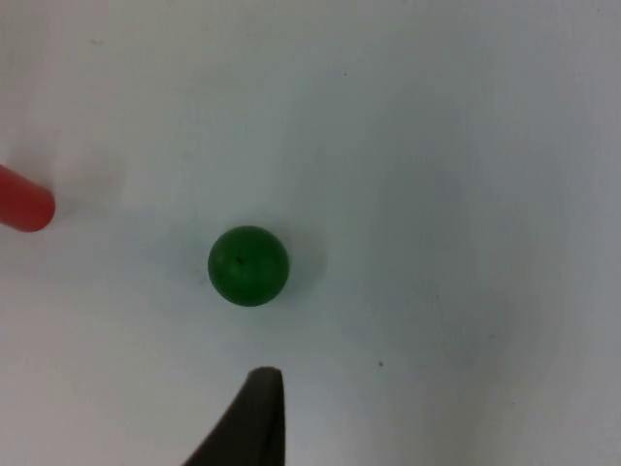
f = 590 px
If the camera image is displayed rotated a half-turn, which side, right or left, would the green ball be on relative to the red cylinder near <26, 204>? left
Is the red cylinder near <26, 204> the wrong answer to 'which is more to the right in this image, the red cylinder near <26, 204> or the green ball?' yes
